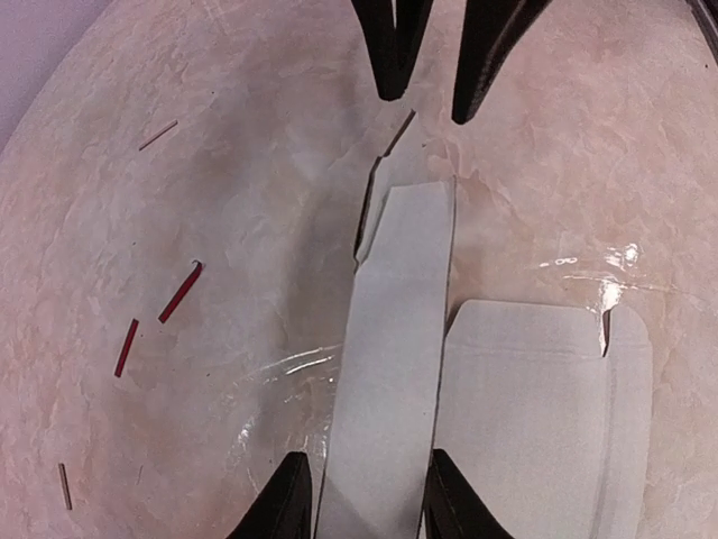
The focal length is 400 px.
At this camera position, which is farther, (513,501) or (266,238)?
(266,238)

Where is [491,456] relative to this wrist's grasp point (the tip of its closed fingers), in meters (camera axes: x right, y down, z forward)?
(0.055, 0.029, 0.056)

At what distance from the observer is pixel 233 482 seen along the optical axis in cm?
16.4

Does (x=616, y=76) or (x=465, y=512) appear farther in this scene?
(x=616, y=76)

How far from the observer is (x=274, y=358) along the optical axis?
7.18 inches

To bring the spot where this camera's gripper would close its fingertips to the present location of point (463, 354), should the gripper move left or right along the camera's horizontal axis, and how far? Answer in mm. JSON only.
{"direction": "right", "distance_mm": 44}

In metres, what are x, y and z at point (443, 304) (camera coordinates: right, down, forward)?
(0.037, 0.016, 0.175)

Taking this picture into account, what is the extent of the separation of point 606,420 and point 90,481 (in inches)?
10.91

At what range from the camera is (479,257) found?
7.22 inches

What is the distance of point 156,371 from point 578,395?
210 millimetres

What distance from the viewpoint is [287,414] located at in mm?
172

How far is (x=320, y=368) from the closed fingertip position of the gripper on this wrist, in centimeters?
8.6

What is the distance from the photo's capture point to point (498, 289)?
0.177 metres

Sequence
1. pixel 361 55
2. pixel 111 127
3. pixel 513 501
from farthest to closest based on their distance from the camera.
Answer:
1. pixel 111 127
2. pixel 361 55
3. pixel 513 501

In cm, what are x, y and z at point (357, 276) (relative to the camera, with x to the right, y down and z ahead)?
(-0.1, 0.3, 18.5)

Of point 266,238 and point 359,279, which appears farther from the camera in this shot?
point 266,238

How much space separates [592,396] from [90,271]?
0.298 metres

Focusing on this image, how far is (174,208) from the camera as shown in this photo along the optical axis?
225 mm

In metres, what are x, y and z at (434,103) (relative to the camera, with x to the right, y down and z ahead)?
(0.044, -0.099, 0.220)

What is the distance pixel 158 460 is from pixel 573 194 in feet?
0.851

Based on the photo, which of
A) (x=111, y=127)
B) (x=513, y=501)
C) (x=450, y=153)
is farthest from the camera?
(x=111, y=127)

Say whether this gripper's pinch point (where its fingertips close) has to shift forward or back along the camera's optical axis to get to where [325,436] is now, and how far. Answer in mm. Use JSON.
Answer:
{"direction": "forward", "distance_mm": 73}

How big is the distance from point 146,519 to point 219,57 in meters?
0.324

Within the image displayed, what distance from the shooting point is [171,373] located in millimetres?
188

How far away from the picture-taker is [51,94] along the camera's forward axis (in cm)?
32.6

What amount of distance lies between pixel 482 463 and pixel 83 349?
9.19 inches

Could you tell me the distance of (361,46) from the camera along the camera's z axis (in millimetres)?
249
